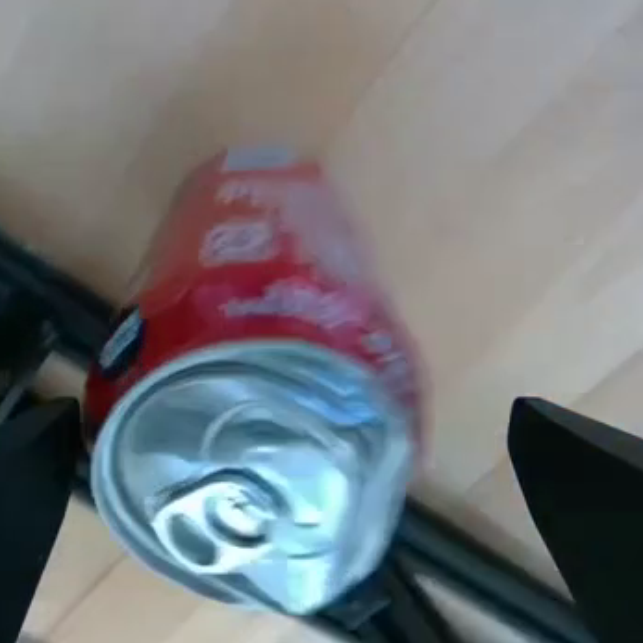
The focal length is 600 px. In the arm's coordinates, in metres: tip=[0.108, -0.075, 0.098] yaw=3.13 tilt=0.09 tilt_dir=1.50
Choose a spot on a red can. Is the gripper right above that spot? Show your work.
Red can: at (264, 440)
Spot straight below the gripper: (288, 421)
Gap right in the image: about -0.006 m
Gap up in the image: about 0.009 m, ignoring height (the point only appears below the landing spot because of the viewpoint)
Image right, in the arm's axes = (cos(yaw), sin(yaw)) = (cos(3.13), sin(3.13)) = (-1.000, 0.012)
Image up, in the arm's axes = (-sin(yaw), cos(yaw)) = (-0.012, -1.000)
Move = gap right * image right + gap up * image up = -0.006 * (-1.000, 0.012) + 0.009 * (-0.012, -1.000) = (0.006, -0.009) m
New position = tip + move = (0.108, -0.075) + (0.006, -0.009) = (0.114, -0.084) m
Distance to move = sqrt(0.006^2 + (-0.009)^2) = 0.011 m
Lined up (within 0.02 m)? 0.011 < 0.02, so yes
